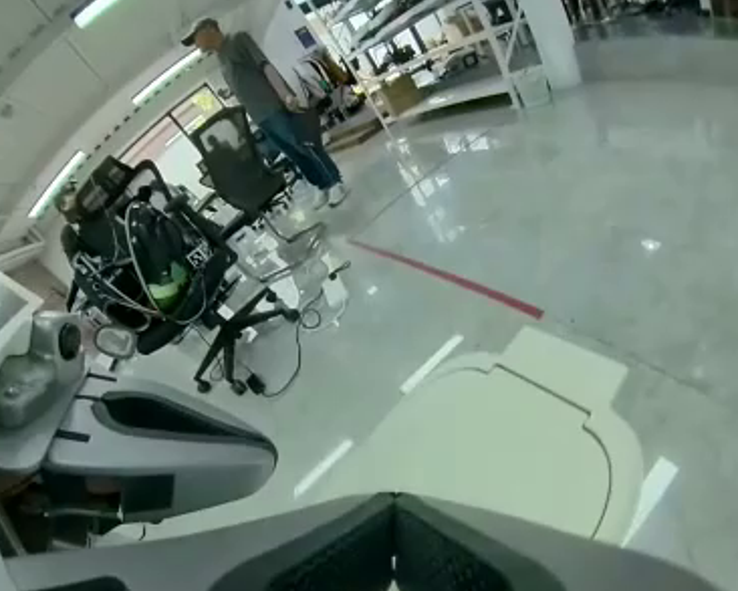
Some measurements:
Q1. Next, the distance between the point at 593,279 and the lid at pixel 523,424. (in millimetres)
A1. 710mm

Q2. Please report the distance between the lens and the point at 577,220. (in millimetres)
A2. 883mm

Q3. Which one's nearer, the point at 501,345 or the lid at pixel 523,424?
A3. the lid at pixel 523,424

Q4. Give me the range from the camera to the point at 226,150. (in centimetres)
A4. 166.7cm

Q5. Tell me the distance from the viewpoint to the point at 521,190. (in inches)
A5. 46.8in

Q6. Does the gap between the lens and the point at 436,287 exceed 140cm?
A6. no

